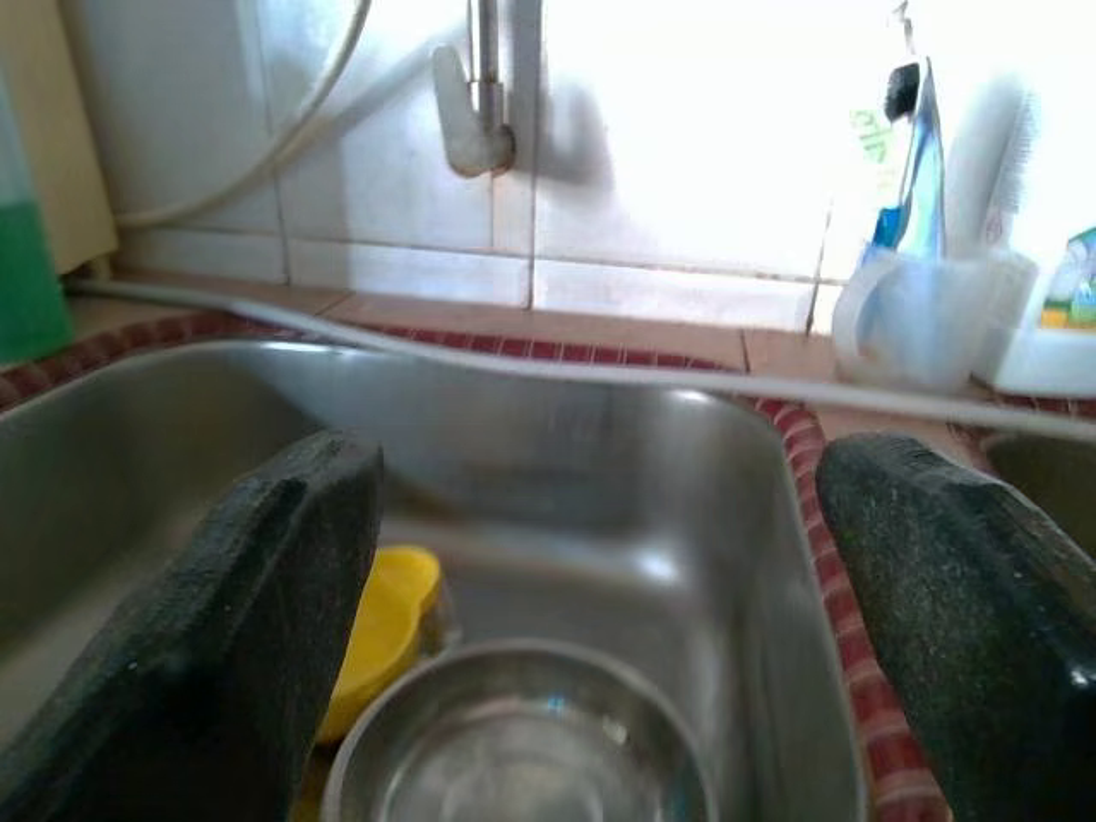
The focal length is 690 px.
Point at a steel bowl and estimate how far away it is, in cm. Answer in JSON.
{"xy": [512, 747], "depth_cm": 33.3}
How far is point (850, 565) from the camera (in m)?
0.095
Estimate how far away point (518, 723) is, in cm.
34.5
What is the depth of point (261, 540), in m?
0.067
